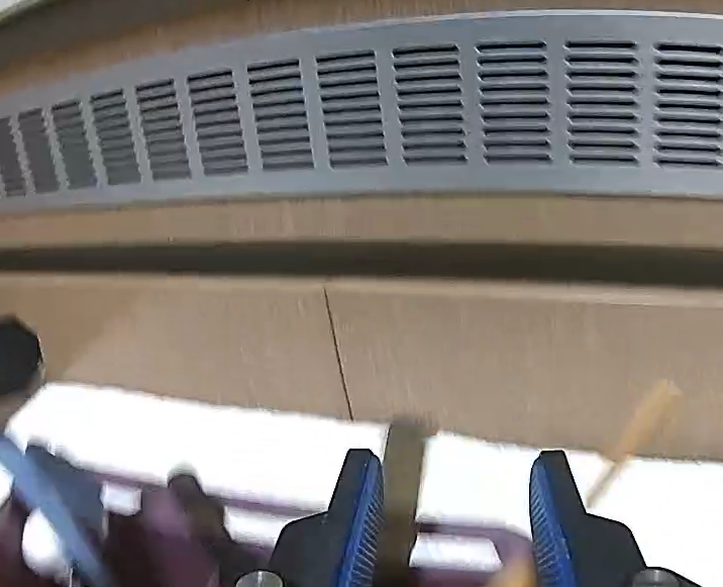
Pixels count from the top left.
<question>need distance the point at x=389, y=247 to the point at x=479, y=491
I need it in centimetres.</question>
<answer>13.6 cm</answer>
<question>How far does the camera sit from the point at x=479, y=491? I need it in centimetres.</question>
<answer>31.0 cm</answer>
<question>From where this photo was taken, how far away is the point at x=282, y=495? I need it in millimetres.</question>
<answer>328 mm</answer>
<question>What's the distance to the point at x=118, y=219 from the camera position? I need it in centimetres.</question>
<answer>36.5 cm</answer>
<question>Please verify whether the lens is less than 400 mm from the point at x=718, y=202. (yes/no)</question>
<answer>Yes</answer>
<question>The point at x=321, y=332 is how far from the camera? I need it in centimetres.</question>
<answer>35.3 cm</answer>
